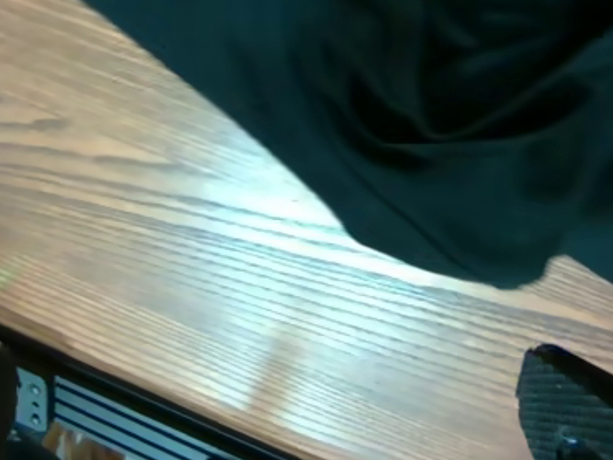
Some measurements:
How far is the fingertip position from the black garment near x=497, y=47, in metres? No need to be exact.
0.18 m

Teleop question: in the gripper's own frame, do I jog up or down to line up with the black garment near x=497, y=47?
up

